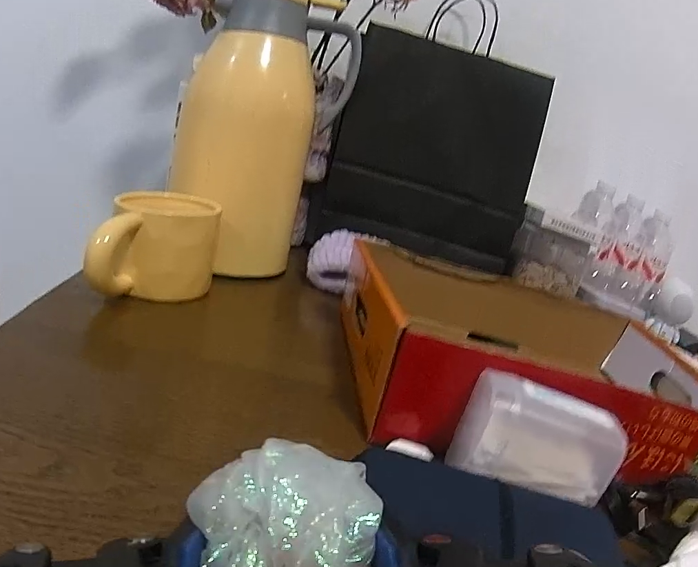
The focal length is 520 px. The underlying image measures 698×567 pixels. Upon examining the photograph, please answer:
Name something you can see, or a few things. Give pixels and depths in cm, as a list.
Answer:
- table [27, 421]: 21.5 cm
- glittery scrunchie [284, 539]: 11.2 cm

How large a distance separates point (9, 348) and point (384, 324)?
0.778 ft

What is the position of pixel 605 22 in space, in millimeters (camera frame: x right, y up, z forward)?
(415, 442, 676)

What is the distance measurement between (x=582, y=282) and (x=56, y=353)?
0.698 m

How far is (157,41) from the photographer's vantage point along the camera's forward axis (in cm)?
67.9

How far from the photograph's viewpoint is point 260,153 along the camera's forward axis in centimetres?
47.1

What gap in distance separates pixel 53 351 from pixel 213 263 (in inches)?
6.94

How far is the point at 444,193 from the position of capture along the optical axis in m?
0.645

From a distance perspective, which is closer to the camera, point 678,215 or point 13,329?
point 13,329

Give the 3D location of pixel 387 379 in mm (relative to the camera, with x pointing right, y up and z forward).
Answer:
(20, -49, 264)

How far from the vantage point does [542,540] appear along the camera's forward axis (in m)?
0.182

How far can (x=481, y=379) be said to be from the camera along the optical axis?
25.3cm

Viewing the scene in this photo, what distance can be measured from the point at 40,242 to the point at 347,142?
53.2 centimetres

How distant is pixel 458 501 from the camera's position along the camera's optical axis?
19.7cm

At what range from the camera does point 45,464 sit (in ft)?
0.628

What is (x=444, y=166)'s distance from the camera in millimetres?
638

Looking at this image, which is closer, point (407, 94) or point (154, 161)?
point (407, 94)
